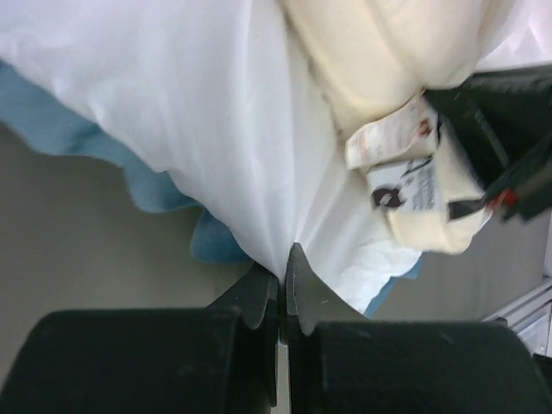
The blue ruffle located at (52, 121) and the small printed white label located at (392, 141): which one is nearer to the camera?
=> blue ruffle
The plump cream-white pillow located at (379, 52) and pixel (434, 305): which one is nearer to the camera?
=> plump cream-white pillow located at (379, 52)
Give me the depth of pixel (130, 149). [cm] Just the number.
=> 17.6
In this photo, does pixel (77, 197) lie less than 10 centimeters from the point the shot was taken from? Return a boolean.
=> False
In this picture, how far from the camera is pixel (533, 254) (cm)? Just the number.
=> 57.9
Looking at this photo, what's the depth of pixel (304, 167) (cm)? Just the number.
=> 23.1
